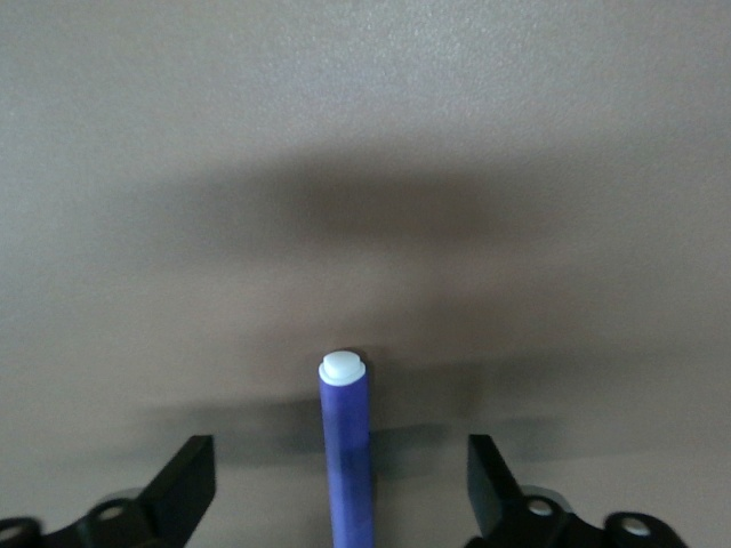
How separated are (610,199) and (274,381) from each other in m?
0.119

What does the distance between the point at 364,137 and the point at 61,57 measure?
0.282 feet

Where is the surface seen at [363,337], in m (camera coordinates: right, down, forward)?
(-0.002, 0.019, 0.144)

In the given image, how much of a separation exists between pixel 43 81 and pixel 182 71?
0.131 ft

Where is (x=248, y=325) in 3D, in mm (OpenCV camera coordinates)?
(-39, 15, 145)

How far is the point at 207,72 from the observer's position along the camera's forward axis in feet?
0.392

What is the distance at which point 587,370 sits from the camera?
143mm

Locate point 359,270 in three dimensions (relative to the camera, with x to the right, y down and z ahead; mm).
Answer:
(-3, -3, 136)

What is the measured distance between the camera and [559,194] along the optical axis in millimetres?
125

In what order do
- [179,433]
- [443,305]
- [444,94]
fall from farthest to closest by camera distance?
[179,433], [443,305], [444,94]

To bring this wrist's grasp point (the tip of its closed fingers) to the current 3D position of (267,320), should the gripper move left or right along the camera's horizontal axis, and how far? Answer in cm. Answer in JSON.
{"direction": "left", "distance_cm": 2.2}

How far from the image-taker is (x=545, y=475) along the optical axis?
158 mm

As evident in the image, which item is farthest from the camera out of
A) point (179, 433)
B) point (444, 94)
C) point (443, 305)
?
point (179, 433)

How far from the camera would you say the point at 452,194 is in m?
0.127

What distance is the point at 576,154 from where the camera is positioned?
12.1 centimetres

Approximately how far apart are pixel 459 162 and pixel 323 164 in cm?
3.8

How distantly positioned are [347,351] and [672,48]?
12.3cm

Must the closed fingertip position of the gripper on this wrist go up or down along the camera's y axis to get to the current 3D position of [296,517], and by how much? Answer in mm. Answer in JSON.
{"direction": "down", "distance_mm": 31}

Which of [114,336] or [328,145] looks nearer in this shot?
[328,145]

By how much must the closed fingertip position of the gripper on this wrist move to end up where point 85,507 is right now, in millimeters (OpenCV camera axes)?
(-104, 29, 12)

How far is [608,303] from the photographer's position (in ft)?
0.444

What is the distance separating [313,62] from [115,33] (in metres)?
0.054

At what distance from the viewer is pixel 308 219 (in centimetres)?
13.2

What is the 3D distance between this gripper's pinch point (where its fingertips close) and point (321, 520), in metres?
0.033

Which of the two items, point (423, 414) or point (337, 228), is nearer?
point (337, 228)

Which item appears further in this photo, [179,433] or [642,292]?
[179,433]

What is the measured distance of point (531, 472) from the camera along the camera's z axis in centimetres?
15.8
